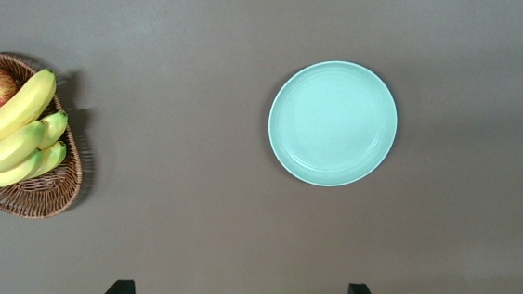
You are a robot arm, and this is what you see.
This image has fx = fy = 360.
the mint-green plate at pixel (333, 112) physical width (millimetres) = 197
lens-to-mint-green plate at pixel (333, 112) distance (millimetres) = 572
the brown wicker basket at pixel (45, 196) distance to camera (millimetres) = 634
